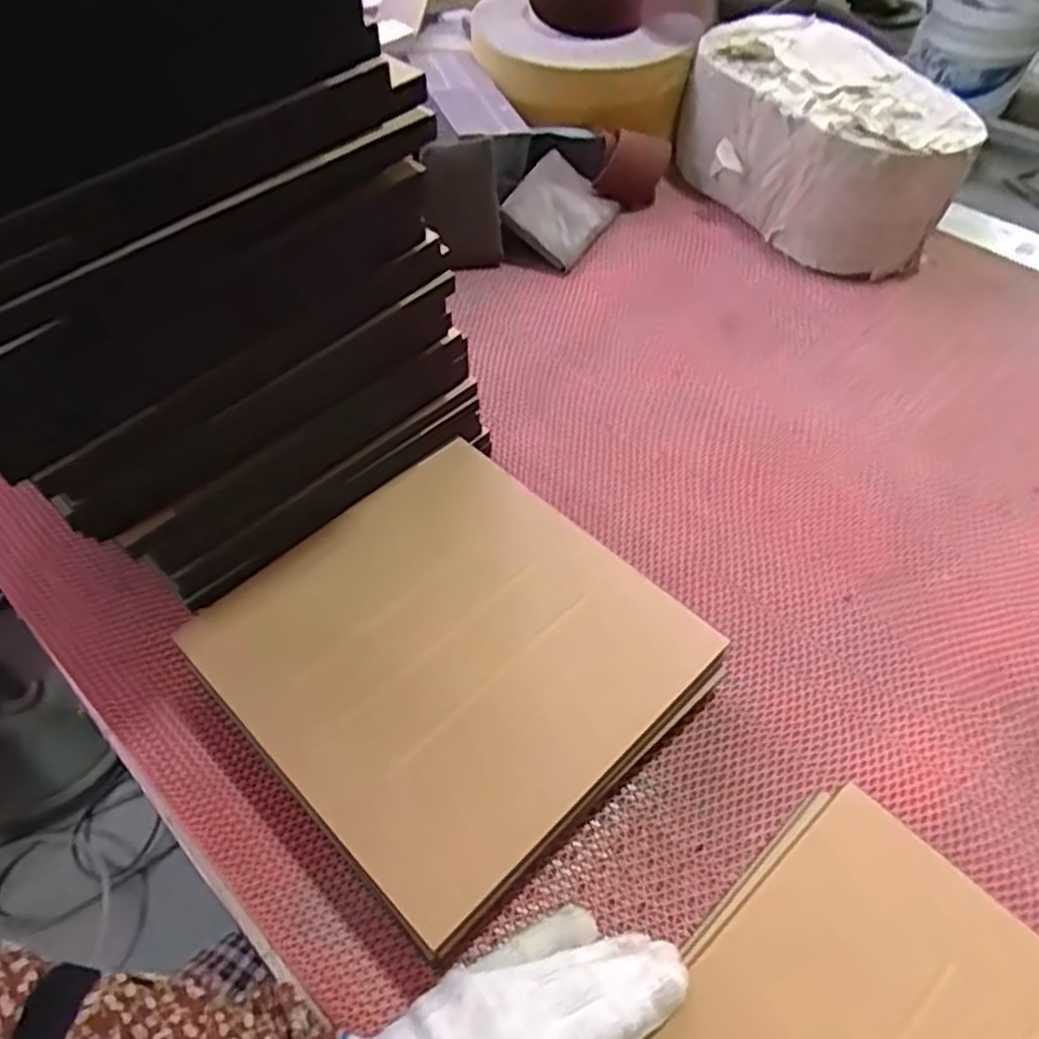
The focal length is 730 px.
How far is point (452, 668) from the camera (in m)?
0.439
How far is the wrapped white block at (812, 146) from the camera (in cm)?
73.6
